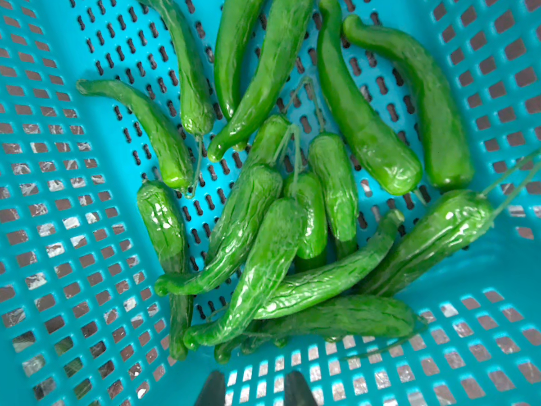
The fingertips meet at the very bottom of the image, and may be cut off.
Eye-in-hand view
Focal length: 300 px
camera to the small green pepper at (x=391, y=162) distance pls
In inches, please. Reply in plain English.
That's 6.0 inches.
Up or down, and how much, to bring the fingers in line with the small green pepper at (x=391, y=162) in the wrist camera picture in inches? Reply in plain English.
Move 1.6 inches up.
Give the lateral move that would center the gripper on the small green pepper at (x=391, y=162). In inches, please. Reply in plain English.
My estimate is 2.7 inches right.
